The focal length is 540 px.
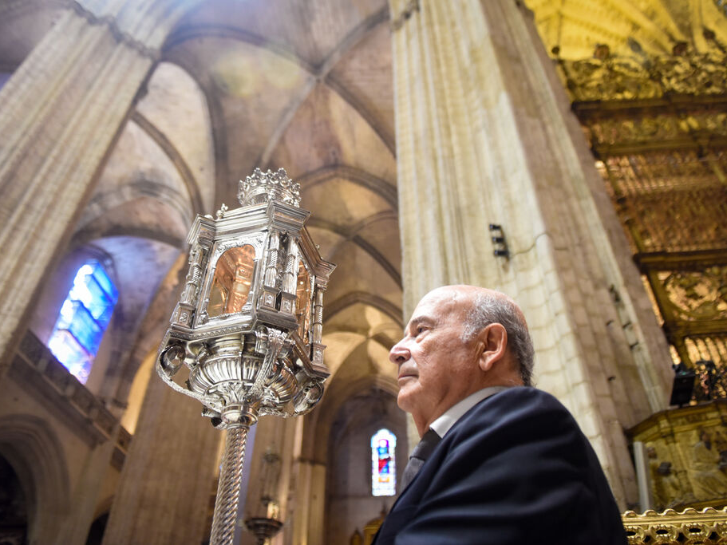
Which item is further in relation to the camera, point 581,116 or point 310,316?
point 581,116

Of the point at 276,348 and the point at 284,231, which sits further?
the point at 284,231

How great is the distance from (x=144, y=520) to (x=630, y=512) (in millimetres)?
8196

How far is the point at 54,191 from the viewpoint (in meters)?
6.16

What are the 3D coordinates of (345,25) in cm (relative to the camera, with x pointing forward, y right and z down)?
(1172, -40, -538)

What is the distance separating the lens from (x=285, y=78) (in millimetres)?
12630

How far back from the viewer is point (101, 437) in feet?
40.6

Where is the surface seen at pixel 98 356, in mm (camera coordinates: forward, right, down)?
(14179, -6902, 2184)

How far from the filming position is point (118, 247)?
15005 millimetres

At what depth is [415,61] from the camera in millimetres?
5912

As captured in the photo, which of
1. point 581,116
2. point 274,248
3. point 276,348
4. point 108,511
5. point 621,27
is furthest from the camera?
point 108,511

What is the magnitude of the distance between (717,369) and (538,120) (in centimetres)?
236

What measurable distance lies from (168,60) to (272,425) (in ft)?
27.1

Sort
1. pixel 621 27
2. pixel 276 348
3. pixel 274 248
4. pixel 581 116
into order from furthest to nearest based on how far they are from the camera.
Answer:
pixel 621 27 → pixel 581 116 → pixel 274 248 → pixel 276 348

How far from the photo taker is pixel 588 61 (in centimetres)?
682

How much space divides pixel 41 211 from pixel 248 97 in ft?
25.8

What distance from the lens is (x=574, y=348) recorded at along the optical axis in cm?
291

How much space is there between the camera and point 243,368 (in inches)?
86.5

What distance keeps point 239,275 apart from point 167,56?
10.0 m

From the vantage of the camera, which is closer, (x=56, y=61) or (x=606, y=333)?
(x=606, y=333)

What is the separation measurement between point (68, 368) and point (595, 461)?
13.8 m

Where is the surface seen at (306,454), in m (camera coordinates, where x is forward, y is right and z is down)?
(17.74, -1.86, 5.98)

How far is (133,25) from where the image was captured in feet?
27.0
